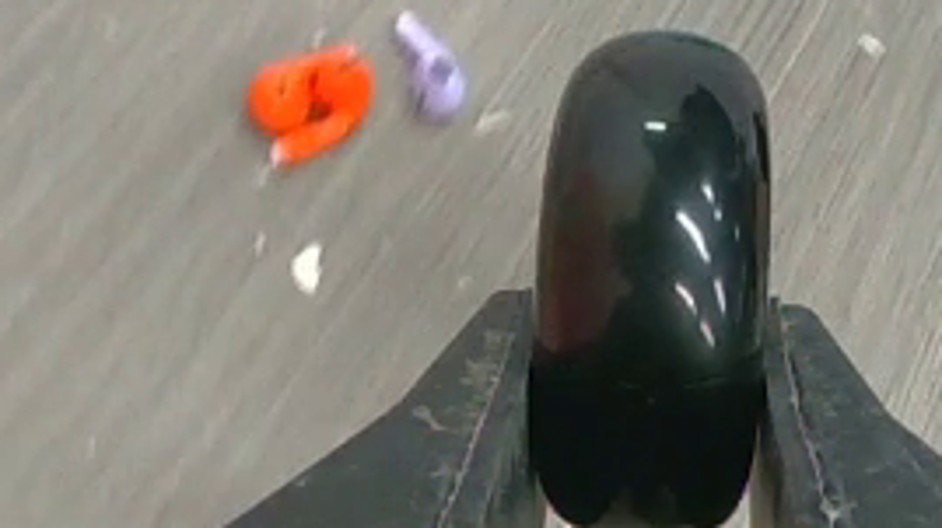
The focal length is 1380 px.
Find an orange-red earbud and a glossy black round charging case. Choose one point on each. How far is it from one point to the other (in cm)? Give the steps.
Orange-red earbud: at (309, 99), depth ~ 34.1 cm
Glossy black round charging case: at (656, 288), depth ~ 11.4 cm
Offset in the image plane ~ 9.0 cm
Depth offset = 34.1 - 11.4 = 22.7 cm
Total distance = sqrt(offset in the image plane**2 + depth offset**2) = sqrt(9.0**2 + 22.7**2) = 24.4 cm
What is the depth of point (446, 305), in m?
0.331
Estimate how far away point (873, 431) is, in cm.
10.3
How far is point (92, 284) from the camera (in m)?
0.308
